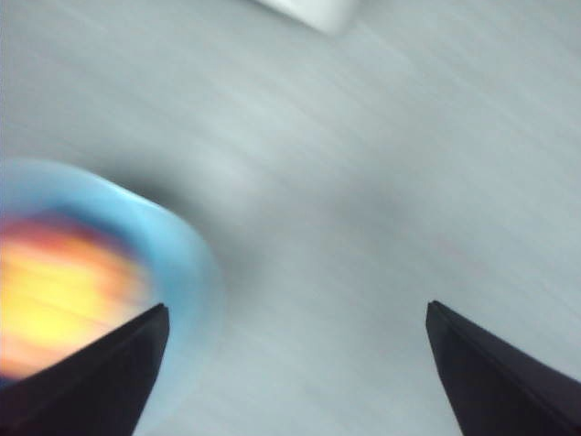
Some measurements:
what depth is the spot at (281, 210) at 26.8 centimetres
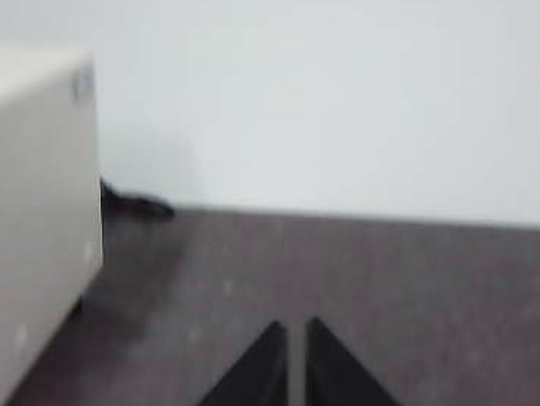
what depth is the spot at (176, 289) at 58.2 centimetres
